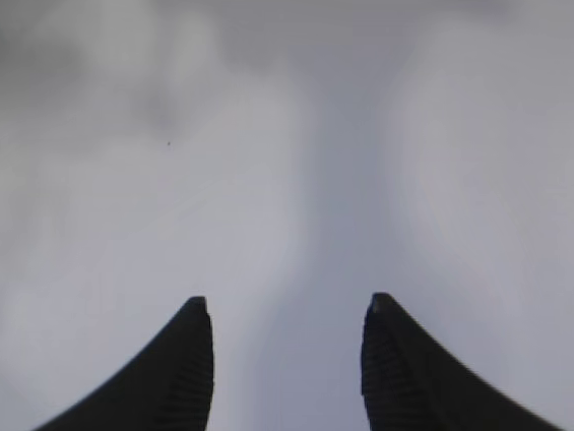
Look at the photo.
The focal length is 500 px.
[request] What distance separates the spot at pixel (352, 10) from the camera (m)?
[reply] 0.241 m.
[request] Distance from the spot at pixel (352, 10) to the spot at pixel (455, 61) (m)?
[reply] 0.057 m or so.
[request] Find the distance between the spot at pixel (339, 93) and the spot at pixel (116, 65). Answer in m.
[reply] Looks like 0.116 m.
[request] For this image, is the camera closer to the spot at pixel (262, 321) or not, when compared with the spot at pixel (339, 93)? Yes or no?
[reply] no
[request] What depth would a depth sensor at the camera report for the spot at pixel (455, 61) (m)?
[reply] It's about 0.244 m away.
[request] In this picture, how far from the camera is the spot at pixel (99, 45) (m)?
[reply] That's 0.255 m.
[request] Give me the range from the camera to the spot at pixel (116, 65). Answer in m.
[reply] 0.257 m, roughly.
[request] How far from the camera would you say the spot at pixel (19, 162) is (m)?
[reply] The camera is 0.275 m from the spot at pixel (19, 162).
